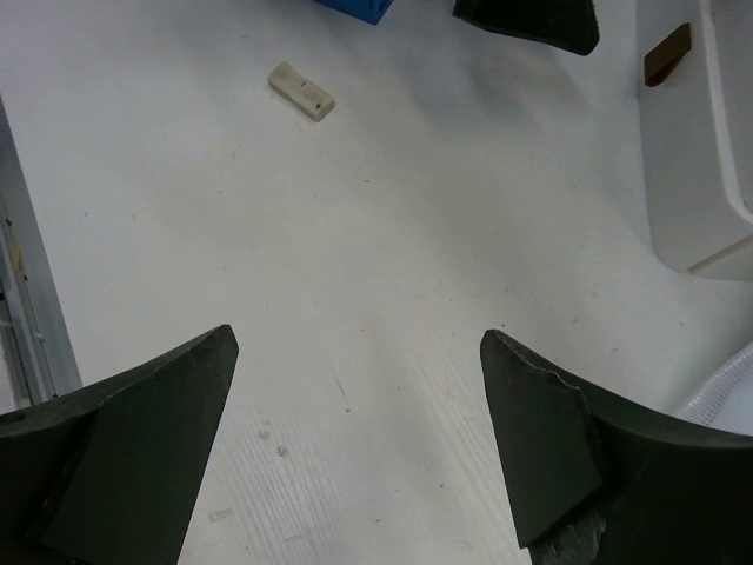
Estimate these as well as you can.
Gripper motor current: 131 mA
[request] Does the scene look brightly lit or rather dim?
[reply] Rather dim, with soft shadows
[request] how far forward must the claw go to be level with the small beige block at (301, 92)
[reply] 257 mm
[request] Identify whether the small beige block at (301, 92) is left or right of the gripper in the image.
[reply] left
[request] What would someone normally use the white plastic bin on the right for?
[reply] Holding or storing things
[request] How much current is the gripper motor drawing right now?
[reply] The gripper motor is drawing 131 mA.
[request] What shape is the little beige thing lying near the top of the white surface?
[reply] A small rectangular block
